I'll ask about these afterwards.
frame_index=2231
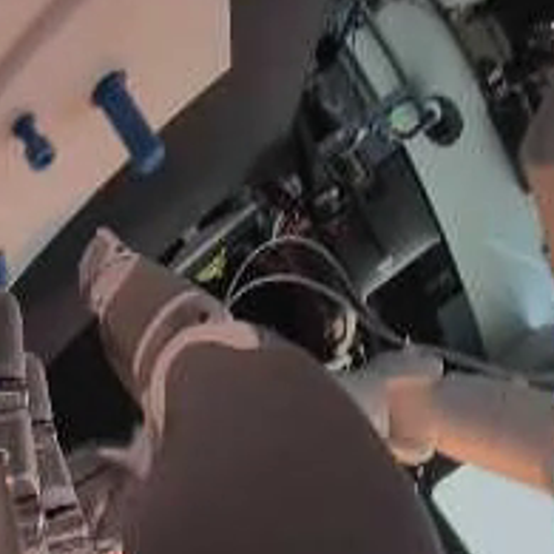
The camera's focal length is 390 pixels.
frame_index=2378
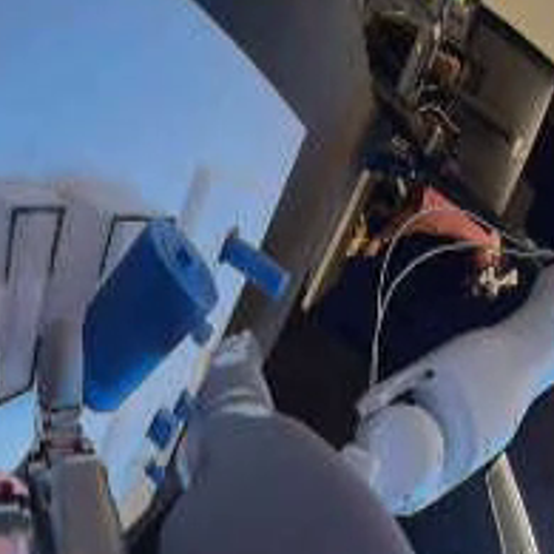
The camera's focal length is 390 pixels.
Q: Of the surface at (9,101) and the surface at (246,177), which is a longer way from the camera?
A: Of the surface at (9,101) and the surface at (246,177), the one sitting further away is the surface at (246,177).
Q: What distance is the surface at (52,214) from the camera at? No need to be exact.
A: In camera coordinates, the surface at (52,214) has a depth of 9 centimetres.
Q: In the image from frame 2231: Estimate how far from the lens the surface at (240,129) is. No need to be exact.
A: The surface at (240,129) appears at a camera distance of 44 centimetres.
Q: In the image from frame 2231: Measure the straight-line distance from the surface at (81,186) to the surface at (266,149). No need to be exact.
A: A straight line from the surface at (81,186) to the surface at (266,149) would be 38 centimetres long.
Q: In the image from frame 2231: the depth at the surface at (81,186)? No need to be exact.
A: The surface at (81,186) is at a depth of 26 centimetres.
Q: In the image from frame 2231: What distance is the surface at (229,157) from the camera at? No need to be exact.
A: Measured from the camera, the surface at (229,157) is 50 centimetres away.
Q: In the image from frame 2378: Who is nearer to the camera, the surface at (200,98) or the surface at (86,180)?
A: From the camera's viewpoint, the closer of the surface at (200,98) and the surface at (86,180) is the surface at (86,180).
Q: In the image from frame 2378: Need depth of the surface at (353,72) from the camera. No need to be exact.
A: The surface at (353,72) has a depth from the camera of 42 centimetres.
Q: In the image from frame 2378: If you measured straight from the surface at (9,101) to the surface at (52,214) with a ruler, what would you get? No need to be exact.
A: Measured point to point, the surface at (9,101) and the surface at (52,214) are 3 centimetres apart.
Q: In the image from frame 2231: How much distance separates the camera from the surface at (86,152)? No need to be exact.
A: In camera coordinates, the surface at (86,152) has a depth of 22 centimetres.
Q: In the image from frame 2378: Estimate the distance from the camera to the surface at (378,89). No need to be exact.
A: Measured from the camera, the surface at (378,89) is 59 centimetres away.
